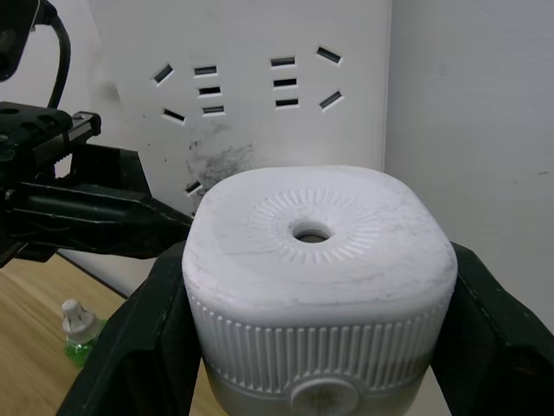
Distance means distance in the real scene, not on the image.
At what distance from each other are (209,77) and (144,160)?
0.037m

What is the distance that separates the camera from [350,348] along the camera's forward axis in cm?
6.0

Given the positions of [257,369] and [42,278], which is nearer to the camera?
[257,369]

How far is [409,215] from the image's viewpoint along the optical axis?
0.076 meters

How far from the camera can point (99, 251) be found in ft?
0.389

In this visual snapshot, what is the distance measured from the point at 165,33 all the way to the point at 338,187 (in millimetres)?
63

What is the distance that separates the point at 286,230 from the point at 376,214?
0.022 m

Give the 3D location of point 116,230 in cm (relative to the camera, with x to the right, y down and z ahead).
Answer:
(-5.4, 0.8, 11.3)

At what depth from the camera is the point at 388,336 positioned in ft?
0.195

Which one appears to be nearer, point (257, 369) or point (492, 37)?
point (257, 369)

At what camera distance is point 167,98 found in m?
0.101

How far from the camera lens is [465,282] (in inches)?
2.72

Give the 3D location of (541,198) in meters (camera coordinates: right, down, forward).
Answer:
(0.102, -0.003, 0.129)

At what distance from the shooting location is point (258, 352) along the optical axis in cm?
6.1

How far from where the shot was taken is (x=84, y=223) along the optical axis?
11.4 centimetres

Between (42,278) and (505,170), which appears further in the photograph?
(42,278)

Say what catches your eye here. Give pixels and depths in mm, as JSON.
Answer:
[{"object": "mosquito repellent heater", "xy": [318, 277], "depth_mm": 62}]

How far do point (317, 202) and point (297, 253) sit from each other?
0.067ft
